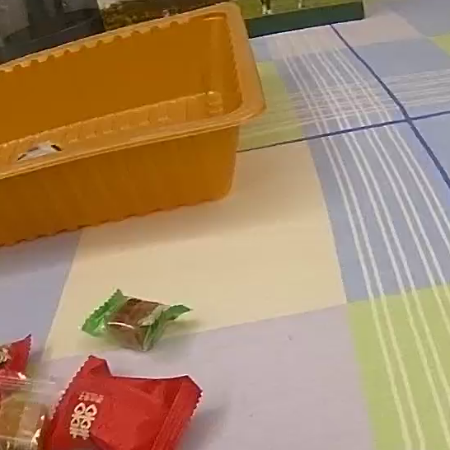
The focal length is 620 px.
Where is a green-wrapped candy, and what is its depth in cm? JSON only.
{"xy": [134, 316], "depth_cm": 27.2}
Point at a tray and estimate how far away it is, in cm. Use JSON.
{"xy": [52, 207], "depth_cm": 34.6}
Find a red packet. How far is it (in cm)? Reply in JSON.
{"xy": [126, 417], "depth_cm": 21.7}
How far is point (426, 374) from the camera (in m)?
0.233
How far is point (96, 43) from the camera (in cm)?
44.9
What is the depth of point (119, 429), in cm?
21.4
